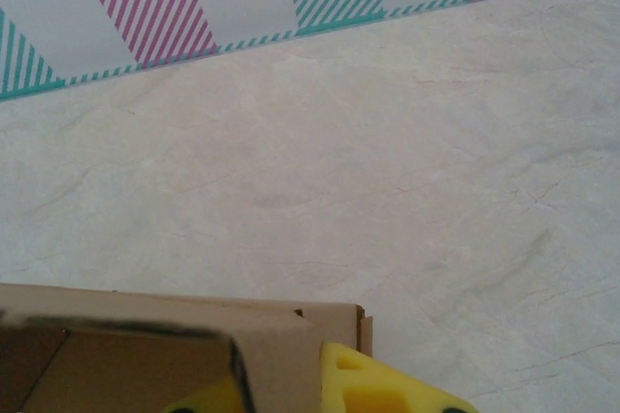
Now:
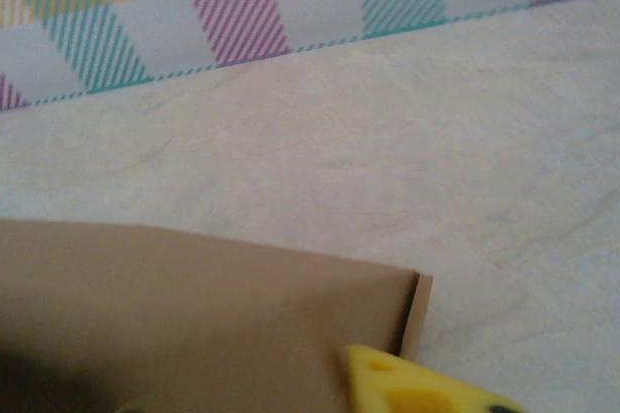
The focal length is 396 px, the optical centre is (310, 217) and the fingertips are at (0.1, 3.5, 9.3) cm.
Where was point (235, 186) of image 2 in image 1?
[164, 230]
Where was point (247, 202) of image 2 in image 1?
[178, 250]
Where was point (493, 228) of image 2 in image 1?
[430, 277]
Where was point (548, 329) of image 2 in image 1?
[480, 391]
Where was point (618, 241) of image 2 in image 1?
[546, 289]
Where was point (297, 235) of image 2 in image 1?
[233, 289]
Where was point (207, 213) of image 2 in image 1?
[135, 263]
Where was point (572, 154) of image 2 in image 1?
[507, 189]
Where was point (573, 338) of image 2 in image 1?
[502, 400]
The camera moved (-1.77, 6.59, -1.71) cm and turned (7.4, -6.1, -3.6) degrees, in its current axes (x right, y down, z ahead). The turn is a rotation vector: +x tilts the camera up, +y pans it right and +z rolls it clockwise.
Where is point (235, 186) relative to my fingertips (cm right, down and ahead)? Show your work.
Same point in image 1: (164, 230)
Lens distortion: small
Without the rotation = (164, 230) rotated by (-7.4, 6.1, 3.6) degrees = (207, 273)
Shift in y = 273 - 186 = 87 px
Pixels from centre = 273 - 217 = 56 px
Depth = (focal length × move down - pixels from centre × move ahead) / shift = (396 × 6.59 - 56 × (-1.71)) / 87 = (2609.64 - (-95.76)) / 87 = 2705.4 / 87 = 31.1 cm
Right of the camera = (x - centre x) × depth / focal length = (235 - 310) × 31.1 / 396 = -5.9 cm
Down from the camera = (y - centre y) × depth / focal length = (186 - 217) × 31.1 / 396 = -2.4 cm
From the fingertips = (right, down, depth) - fingertips = (-5.9, -2.4, 31.1) - (0.1, 3.5, 9.3) = (-6.0, -5.9, 21.8) cm
Is that point where the fingertips would close? no
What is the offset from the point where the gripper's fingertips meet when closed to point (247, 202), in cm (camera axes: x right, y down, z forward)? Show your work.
Same point in image 1: (178, 250)
Lens distortion: small
Without the rotation = (178, 250) rotated by (-7.4, 6.1, 3.6) degrees = (218, 294)
Shift in y = 294 - 202 = 92 px
Pixels from centre = 294 - 217 = 77 px
Depth = (focal length × move down - pixels from centre × move ahead) / shift = (396 × 6.59 - 77 × (-1.71)) / 92 = (2609.64 - (-131.67)) / 92 = 2741.31 / 92 = 29.8 cm
Right of the camera = (x - centre x) × depth / focal length = (247 - 310) × 29.8 / 396 = -4.7 cm
Down from the camera = (y - centre y) × depth / focal length = (202 - 217) × 29.8 / 396 = -1.1 cm
From the fingertips = (right, down, depth) - fingertips = (-4.7, -1.1, 29.8) - (0.1, 3.5, 9.3) = (-4.8, -4.6, 20.5) cm
Is that point where the fingertips would close? no
